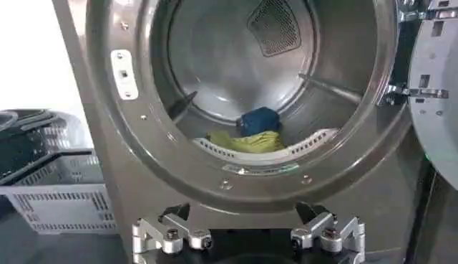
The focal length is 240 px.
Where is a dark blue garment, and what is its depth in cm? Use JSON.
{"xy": [260, 121], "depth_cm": 10.8}
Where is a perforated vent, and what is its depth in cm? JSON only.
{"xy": [273, 23], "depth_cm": 10.8}
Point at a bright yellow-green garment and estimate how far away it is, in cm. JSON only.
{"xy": [265, 142], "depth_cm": 8.5}
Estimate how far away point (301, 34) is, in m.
0.108
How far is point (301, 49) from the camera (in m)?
0.110
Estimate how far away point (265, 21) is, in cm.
10.8
